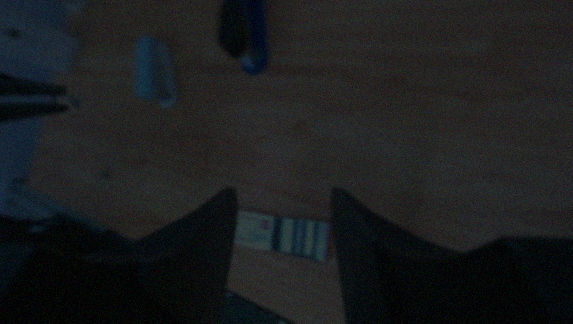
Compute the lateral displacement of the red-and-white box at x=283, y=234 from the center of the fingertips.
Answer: 0.2 in to the right
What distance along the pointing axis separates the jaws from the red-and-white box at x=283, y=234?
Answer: around 2.1 in
